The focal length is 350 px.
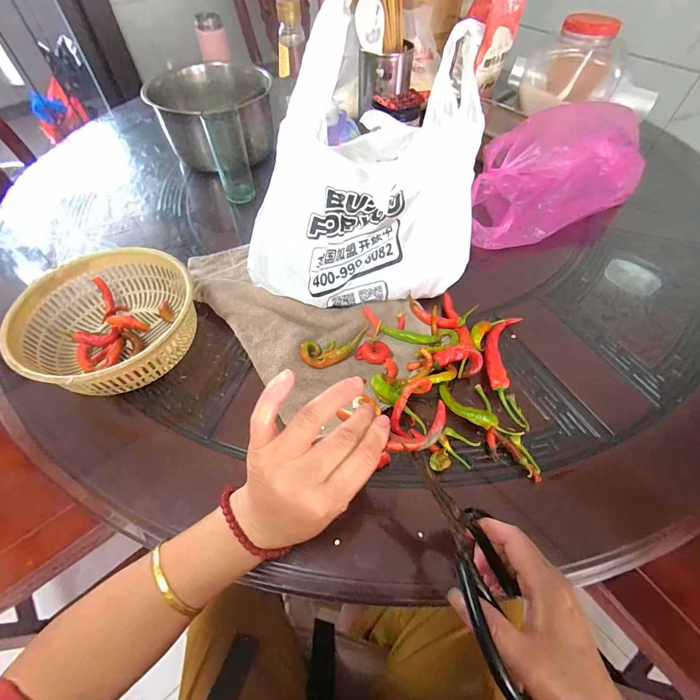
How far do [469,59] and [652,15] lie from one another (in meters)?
1.010

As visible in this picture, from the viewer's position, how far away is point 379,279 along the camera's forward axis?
446 mm

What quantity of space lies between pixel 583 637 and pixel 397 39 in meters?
0.880

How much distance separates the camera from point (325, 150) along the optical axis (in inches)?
13.49

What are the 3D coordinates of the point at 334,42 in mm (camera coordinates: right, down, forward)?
(-13, -253, 291)

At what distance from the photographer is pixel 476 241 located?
54.2 cm

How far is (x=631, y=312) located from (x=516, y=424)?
0.870 ft

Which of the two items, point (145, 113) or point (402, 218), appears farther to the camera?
point (145, 113)

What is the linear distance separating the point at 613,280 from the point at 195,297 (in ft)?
1.964

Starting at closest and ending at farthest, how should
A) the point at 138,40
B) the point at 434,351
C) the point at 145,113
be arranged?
1. the point at 434,351
2. the point at 145,113
3. the point at 138,40

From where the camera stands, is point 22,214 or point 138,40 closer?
point 22,214

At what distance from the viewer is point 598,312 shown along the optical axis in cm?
48.6

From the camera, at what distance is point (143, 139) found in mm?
768

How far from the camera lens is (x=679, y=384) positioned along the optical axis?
0.422 metres

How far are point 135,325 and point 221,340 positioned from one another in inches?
4.27

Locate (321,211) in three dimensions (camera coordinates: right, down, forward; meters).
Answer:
(-0.030, -0.149, 0.378)

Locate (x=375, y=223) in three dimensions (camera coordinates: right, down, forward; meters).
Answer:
(0.031, -0.156, 0.436)

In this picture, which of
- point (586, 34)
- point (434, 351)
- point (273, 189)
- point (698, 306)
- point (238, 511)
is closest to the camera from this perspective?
point (238, 511)

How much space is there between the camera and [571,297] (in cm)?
50.4

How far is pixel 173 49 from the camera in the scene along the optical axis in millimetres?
1593

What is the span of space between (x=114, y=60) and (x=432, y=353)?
1958 millimetres

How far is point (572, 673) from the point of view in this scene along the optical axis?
0.206 meters

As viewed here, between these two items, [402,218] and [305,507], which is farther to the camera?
[402,218]
